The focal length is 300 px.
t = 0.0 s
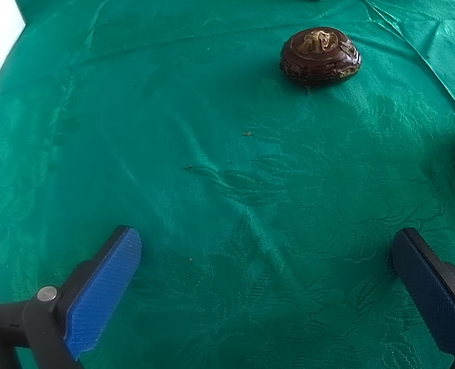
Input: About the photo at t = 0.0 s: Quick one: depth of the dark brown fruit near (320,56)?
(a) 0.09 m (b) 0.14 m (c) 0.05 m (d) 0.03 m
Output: (b)
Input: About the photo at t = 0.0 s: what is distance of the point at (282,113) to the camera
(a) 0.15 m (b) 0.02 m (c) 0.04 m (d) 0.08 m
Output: (a)
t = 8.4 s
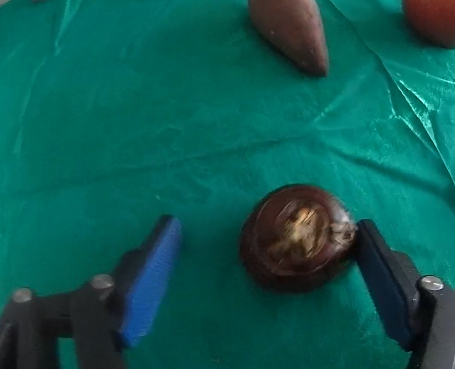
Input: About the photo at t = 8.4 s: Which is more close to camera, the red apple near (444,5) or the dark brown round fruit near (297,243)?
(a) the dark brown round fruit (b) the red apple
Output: (a)
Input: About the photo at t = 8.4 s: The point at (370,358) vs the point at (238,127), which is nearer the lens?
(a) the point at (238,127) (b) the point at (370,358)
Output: (b)
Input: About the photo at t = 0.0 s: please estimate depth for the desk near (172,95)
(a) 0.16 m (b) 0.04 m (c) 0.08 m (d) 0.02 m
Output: (a)
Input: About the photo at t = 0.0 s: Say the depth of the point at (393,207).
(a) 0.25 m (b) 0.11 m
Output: (b)
